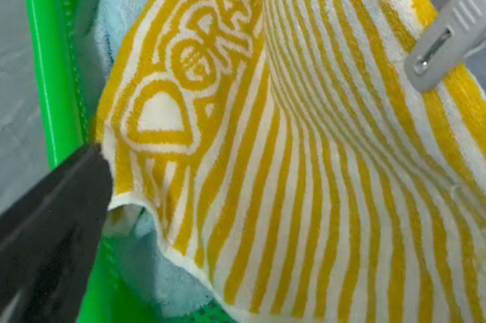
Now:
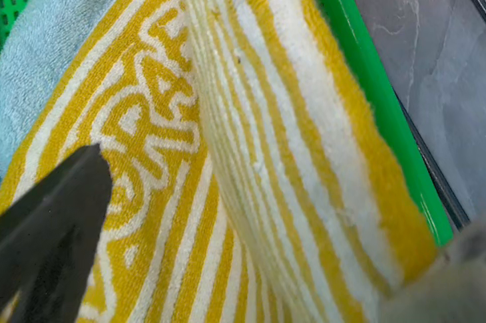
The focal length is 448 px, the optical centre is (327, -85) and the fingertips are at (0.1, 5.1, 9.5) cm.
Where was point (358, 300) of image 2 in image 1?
[392, 62]
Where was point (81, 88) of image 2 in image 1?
out of view
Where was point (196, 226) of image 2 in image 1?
[251, 104]
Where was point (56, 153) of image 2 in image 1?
[155, 39]
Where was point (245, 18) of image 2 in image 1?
out of view
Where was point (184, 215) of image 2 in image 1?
[243, 95]
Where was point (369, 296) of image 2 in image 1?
[399, 56]
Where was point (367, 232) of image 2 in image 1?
[403, 12]
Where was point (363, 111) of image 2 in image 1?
out of view
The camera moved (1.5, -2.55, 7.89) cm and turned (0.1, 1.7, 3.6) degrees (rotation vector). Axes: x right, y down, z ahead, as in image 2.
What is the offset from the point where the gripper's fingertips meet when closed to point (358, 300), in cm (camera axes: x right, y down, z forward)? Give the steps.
Match in image 1: (392, 62)
Lens distortion: small
Without the rotation = (392, 62) rotated by (-0.1, -1.7, -3.6) degrees = (388, 58)
Disparity in y = 58 - 300 = -242 px
Pixels from centre = 58 - (-85) = 143 px
Depth = (focal length * move down - pixels from centre * move ahead) / disparity = (448 * (-2.55) - 143 * 7.89) / (-242) = (-1142.4 - 1128.27) / (-242) = -2270.67 / (-242) = 9.4 cm
Right of the camera ≈ 0.6 cm
Down from the camera ≈ 7.6 cm
From the fingertips = (right, down, depth) - fingertips = (0.6, 7.6, 9.4) - (0.1, 5.1, 9.5) = (0.5, 2.5, -0.1) cm
Between the fingers? no
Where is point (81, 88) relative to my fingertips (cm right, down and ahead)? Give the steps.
Match in image 1: out of view, so can't triangulate
Estimated depth ≈ 24.7 cm
Right of the camera ≈ -13.6 cm
Down from the camera ≈ 9.0 cm
From the fingertips = (right, down, depth) - fingertips = (-13.6, 9.0, 24.7) - (0.1, 5.1, 9.5) = (-13.7, 3.9, 15.2) cm
Between the fingers? no
